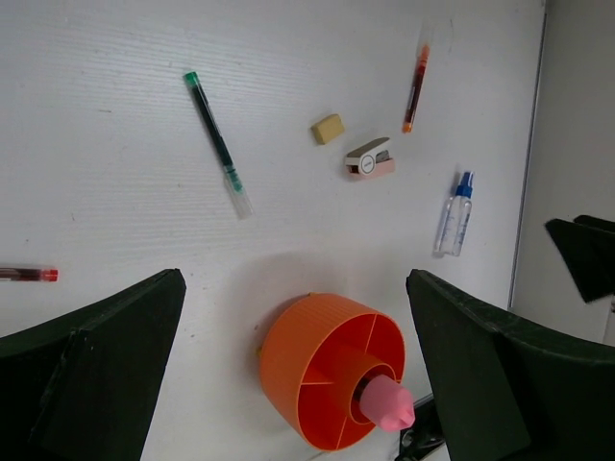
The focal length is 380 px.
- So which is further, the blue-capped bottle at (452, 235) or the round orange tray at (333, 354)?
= blue-capped bottle
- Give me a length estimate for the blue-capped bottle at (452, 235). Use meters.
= 0.131
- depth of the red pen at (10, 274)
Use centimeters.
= 27.4
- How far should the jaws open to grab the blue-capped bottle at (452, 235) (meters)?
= 0.041
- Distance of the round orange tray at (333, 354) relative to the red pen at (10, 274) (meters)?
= 0.279
